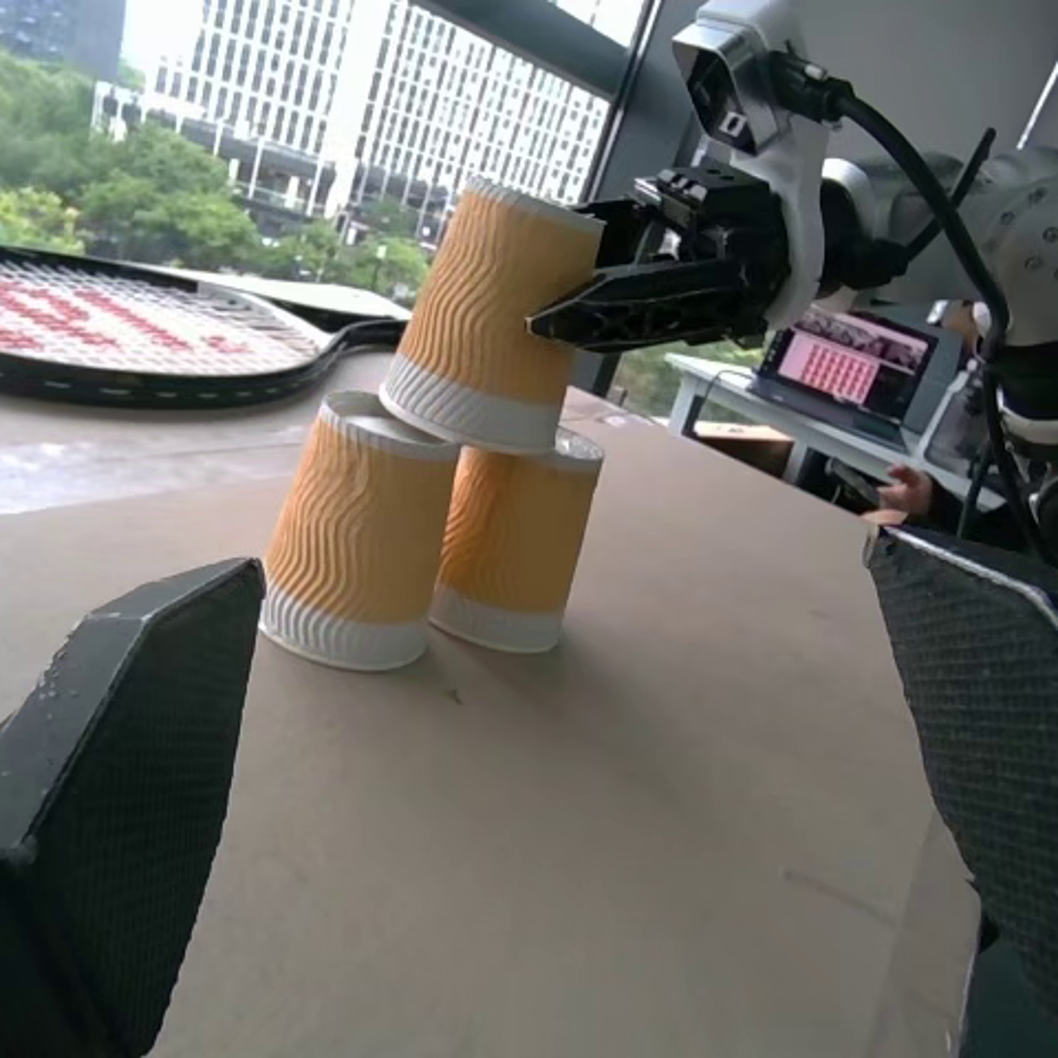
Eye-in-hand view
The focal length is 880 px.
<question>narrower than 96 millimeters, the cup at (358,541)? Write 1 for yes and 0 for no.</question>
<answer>1</answer>
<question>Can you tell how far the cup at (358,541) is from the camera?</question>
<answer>I'd say 0.303 meters.</answer>
